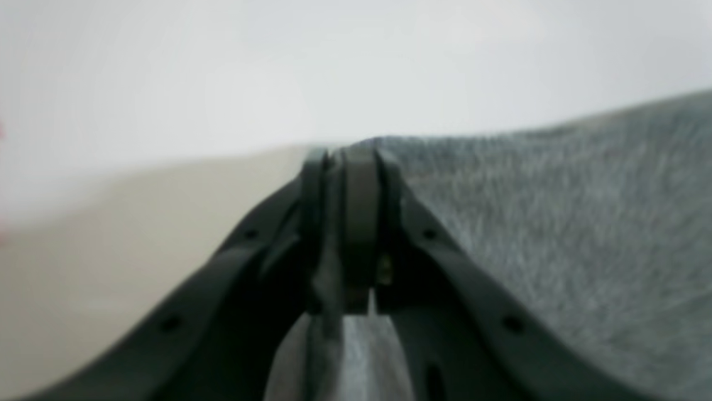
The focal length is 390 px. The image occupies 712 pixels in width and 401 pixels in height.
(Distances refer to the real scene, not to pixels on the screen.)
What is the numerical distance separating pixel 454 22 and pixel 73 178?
0.158 m

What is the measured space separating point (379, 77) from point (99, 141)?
0.110 meters

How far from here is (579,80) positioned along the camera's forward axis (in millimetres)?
148

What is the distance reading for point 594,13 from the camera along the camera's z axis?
0.151 m

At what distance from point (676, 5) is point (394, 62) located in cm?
11.3

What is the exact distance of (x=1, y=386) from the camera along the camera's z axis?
0.138m

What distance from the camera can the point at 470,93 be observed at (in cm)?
14.7

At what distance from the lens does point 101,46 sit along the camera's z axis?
0.482 feet

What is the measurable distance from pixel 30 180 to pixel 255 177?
87 mm

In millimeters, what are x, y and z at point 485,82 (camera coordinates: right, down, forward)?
(49, -45, 148)

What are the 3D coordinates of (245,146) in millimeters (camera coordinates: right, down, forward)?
(-42, -21, 145)

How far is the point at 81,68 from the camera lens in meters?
0.146

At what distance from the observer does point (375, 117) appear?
0.479 ft

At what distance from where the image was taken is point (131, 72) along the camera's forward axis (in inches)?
5.76

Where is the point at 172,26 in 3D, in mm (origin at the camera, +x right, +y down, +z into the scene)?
(-72, -68, 148)

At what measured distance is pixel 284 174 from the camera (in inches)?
5.67

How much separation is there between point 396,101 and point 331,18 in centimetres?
4.1

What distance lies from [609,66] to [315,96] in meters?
0.113
